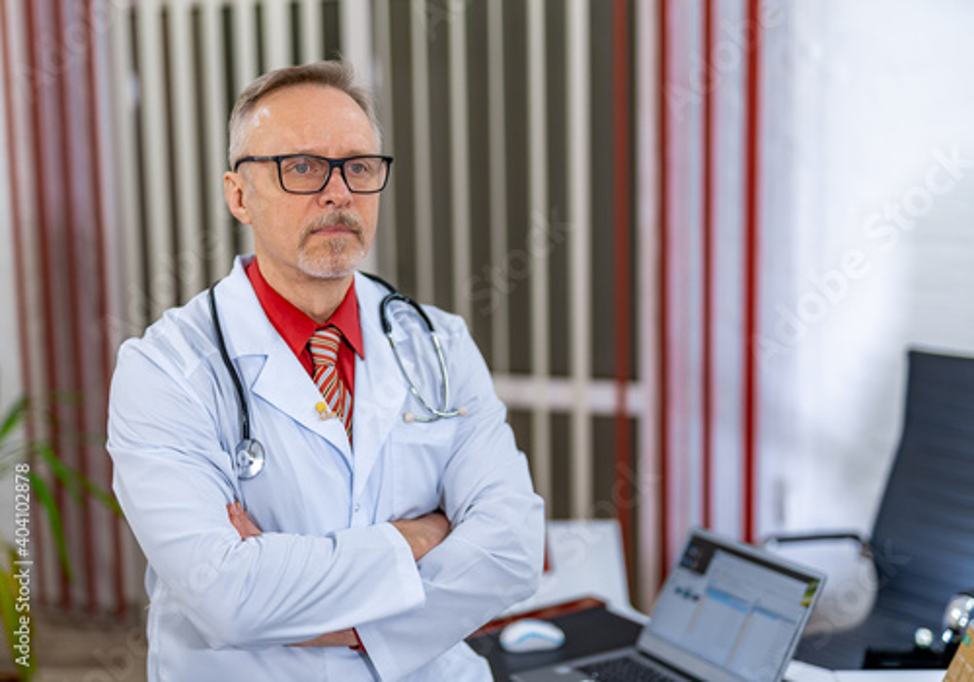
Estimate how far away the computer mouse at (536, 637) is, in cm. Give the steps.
Edge pixels: (499, 638), (563, 632)
True size ≈ 11.8 cm
Apparent size = sqrt((563 - 499)^2 + (638 - 632)^2) = 64 px
Focal length ≈ 1020 px
Distance = focal length * true size / apparent size = 1020 * 11.8 / 64 = 188.1 cm
